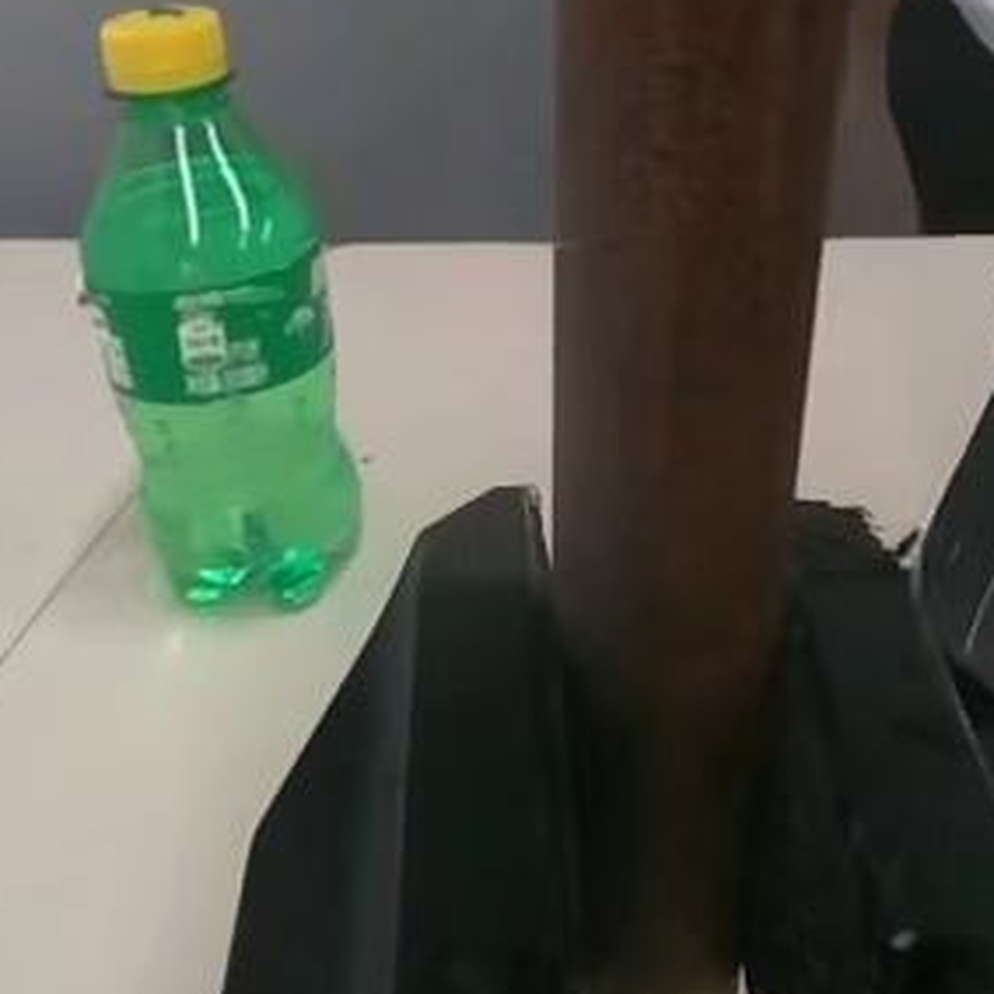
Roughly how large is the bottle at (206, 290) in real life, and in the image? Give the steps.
True span ≈ 15.4 cm
Opposite edges: (163, 9), (253, 594)
Apparent span = √((253 − 163)² + (594 − 9)²) = 592 px
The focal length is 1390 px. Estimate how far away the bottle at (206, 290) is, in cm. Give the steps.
Depth = focal length × true span ÷ apparent span = 1390 × 15.4 ÷ 592 = 36.2 cm
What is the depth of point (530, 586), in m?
0.079
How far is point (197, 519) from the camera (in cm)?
36.9
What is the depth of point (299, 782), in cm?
6.9
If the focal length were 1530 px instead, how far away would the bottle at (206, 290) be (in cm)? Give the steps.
Depth = focal length × true span ÷ apparent span = 1530 × 15.4 ÷ 592 = 39.8 cm
